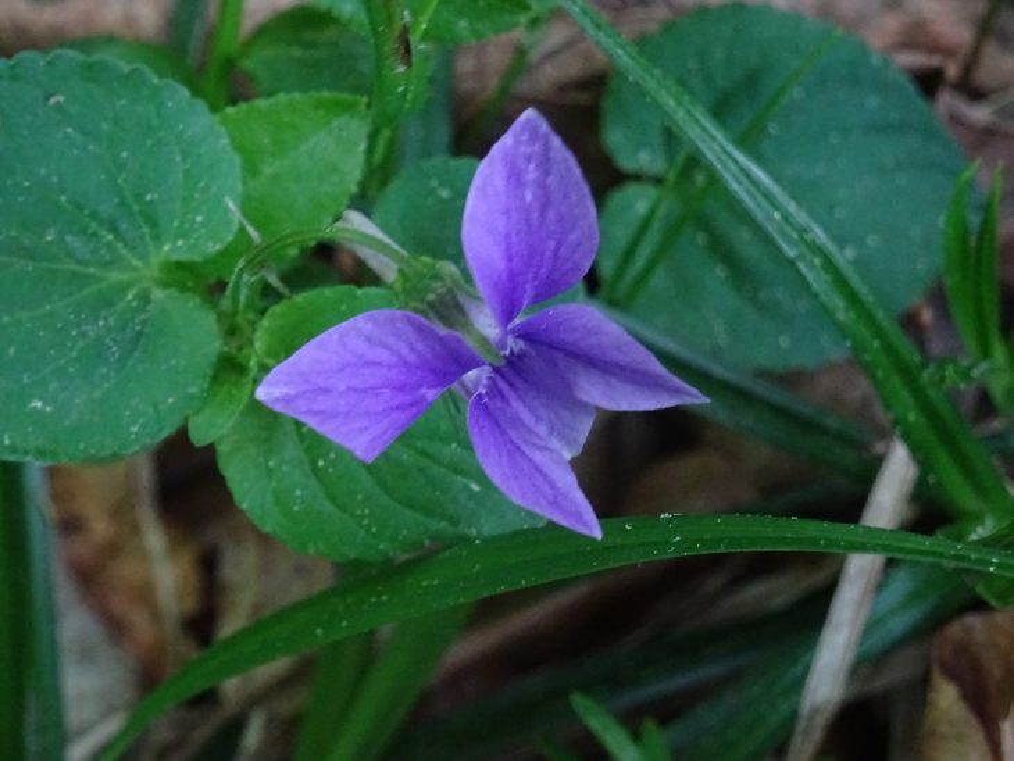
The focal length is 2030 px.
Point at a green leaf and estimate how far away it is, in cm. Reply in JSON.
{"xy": [806, 156], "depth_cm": 13.4}
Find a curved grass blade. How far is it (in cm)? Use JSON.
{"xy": [763, 407], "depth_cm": 12.3}
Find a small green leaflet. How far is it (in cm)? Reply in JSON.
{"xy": [295, 161], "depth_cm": 10.4}
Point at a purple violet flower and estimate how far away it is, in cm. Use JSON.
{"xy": [535, 347], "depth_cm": 9.0}
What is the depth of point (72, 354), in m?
0.10
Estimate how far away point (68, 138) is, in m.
0.10
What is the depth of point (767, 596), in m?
0.13
